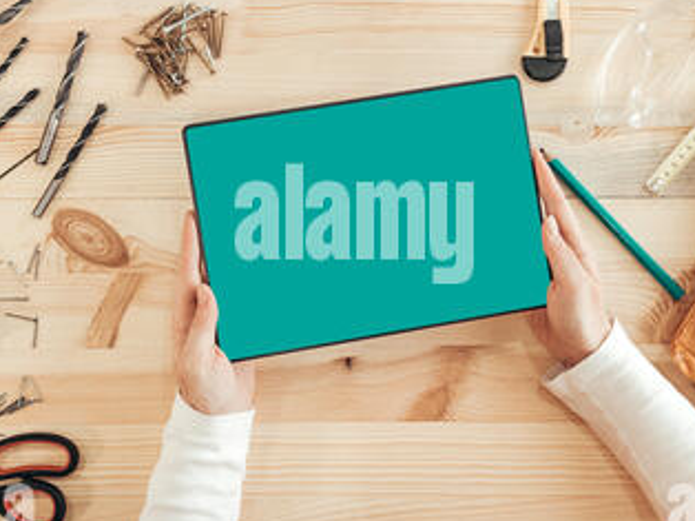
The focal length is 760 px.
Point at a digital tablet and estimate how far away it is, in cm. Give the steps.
Position in the image: (366, 218)
Endpoints: (202, 244), (534, 187)
Apparent size = √((534 − 202)² + (244 − 187)²) = 337 px
True size ≈ 25.6 cm
Depth = focal length × true size ÷ apparent size = 760 × 25.6 ÷ 337 = 57.7 cm
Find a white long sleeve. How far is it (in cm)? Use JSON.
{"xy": [680, 460], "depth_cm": 55.6}
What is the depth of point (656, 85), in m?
0.652
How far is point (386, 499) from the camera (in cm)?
59.8
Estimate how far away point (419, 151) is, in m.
0.576
